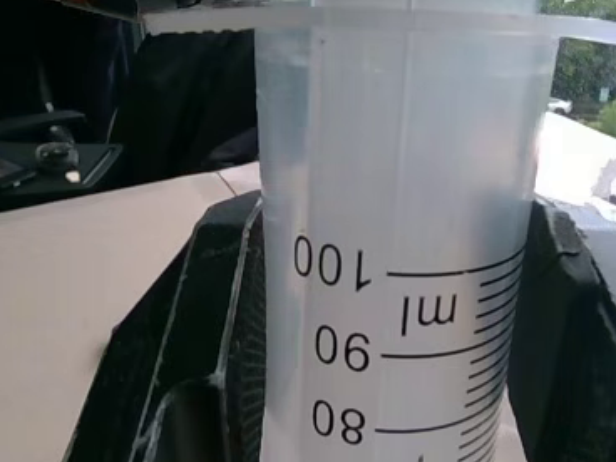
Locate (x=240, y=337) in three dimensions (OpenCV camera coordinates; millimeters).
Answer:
(-7, 11, 70)

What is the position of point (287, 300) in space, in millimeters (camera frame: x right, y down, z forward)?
(-2, 8, 80)

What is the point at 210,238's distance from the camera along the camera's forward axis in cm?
8.0

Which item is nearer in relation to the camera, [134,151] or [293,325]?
[293,325]

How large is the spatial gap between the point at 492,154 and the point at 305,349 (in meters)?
0.032

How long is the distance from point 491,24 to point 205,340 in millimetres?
42

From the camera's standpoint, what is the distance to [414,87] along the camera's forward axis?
67 millimetres

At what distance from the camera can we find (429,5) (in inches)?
2.53

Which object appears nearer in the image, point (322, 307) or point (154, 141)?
point (322, 307)

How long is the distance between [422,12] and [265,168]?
0.027 meters

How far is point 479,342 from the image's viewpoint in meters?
0.079

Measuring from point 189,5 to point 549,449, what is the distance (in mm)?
92

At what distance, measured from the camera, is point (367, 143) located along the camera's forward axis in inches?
2.74

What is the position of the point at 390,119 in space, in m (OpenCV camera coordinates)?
(0.009, -0.012, 0.068)

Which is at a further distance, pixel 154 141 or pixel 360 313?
pixel 154 141

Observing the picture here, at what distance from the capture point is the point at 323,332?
0.258 ft

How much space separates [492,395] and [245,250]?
0.036 meters

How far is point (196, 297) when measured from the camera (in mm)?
71

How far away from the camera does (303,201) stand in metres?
0.075

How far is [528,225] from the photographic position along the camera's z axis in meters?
0.080
